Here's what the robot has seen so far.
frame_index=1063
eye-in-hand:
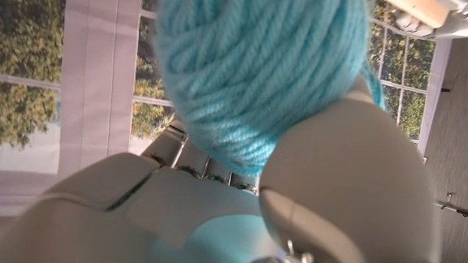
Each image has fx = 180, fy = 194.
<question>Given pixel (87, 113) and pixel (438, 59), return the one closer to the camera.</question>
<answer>pixel (87, 113)</answer>
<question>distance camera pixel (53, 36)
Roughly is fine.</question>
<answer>43 cm</answer>
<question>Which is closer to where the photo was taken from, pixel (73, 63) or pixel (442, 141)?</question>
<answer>pixel (73, 63)</answer>
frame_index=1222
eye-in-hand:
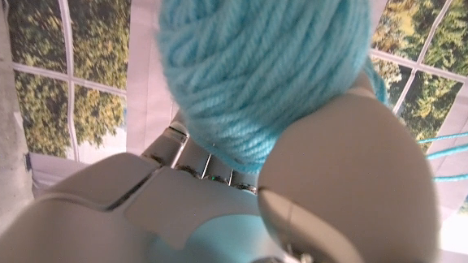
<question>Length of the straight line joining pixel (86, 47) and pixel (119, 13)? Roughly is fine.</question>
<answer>10 cm</answer>
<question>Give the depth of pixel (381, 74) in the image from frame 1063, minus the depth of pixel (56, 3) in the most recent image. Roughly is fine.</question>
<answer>33 cm</answer>
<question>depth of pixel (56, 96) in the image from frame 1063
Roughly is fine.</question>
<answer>44 cm</answer>
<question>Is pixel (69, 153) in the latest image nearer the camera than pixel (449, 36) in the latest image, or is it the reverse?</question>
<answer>pixel (449, 36) in the latest image</answer>
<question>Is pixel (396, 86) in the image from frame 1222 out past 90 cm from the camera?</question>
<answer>no</answer>
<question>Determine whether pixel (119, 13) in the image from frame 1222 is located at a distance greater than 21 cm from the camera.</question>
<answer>yes</answer>
